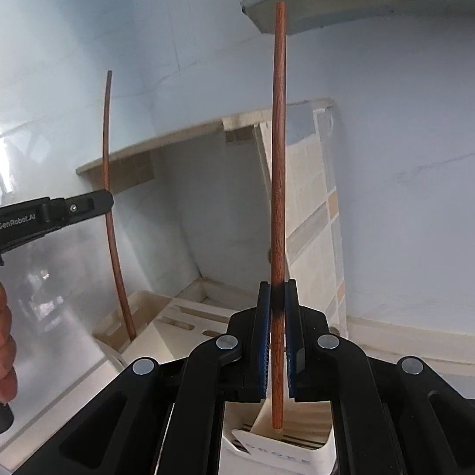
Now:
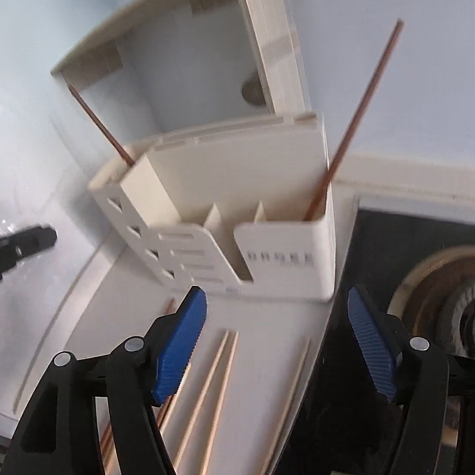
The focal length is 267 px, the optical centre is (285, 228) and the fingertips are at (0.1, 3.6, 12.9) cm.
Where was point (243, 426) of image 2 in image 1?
out of view
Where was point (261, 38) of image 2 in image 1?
[286, 229]
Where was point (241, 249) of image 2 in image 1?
[239, 440]
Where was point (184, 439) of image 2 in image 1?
out of view
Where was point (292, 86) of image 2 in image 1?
[322, 268]
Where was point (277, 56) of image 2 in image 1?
[307, 240]
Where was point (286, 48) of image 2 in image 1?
[320, 222]
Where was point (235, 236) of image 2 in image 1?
[234, 433]
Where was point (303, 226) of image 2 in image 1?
[301, 448]
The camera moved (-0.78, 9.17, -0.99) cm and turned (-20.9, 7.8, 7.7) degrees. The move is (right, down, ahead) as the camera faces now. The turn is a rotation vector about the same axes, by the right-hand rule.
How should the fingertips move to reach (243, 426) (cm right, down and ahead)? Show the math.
In image 1: out of view, so can't triangulate
Estimated depth ~ 20.2 cm
Right of the camera ~ -4.0 cm
Down from the camera ~ 19.0 cm
Offset = (right, down, depth) - fingertips = (-4.0, 19.0, 20.2) - (0.1, 3.6, 12.9) = (-4.1, 15.4, 7.3) cm
Between the fingers? no
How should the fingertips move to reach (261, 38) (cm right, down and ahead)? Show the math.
In image 1: (286, 229)
Lens distortion: too large to triangulate
Estimated depth ~ 17.9 cm
Right of the camera ~ -1.9 cm
Down from the camera ~ -15.8 cm
Offset = (right, down, depth) - fingertips = (-1.9, -15.8, 17.9) - (0.1, 3.6, 12.9) = (-2.0, -19.4, 5.0) cm
Between the fingers? no
